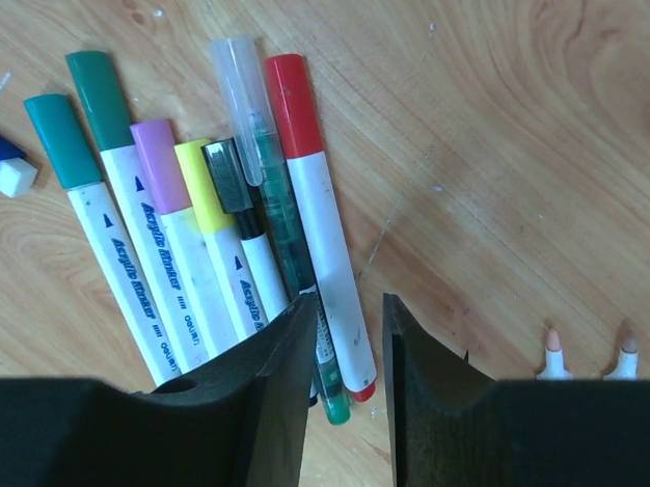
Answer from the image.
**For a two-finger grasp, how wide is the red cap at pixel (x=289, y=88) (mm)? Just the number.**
13

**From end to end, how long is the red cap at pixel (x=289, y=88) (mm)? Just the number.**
30

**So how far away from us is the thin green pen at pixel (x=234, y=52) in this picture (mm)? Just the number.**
134

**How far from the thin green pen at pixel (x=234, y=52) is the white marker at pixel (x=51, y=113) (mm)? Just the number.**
66

